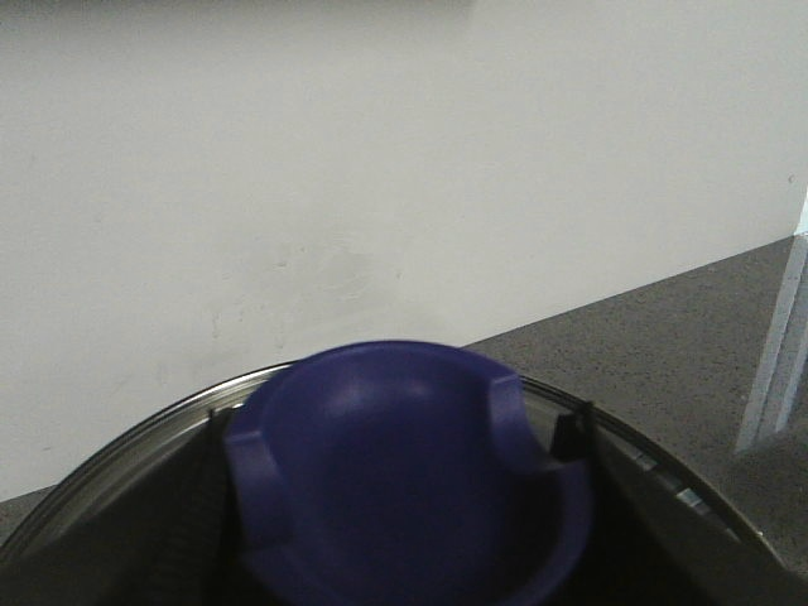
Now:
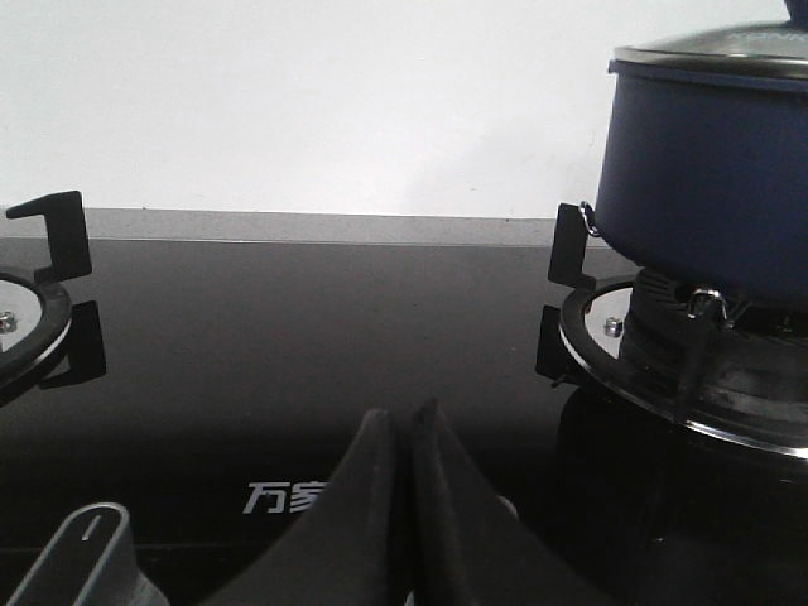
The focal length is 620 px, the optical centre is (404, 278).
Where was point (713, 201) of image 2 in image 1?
out of view
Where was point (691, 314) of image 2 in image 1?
out of view
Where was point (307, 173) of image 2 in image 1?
out of view
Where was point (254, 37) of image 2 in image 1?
out of view
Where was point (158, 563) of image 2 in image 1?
out of view
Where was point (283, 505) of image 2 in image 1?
out of view
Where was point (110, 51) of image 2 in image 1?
out of view
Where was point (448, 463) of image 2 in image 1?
on the gripper
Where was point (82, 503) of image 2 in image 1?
out of view
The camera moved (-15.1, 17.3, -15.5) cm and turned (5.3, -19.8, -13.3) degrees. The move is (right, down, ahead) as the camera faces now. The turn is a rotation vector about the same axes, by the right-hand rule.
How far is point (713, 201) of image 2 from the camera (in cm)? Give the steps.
Match in image 1: out of view, so can't triangulate
Estimated depth ≈ 24.2 cm
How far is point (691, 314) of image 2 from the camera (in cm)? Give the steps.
Match in image 1: out of view, so can't triangulate
Estimated depth ≈ 25.6 cm
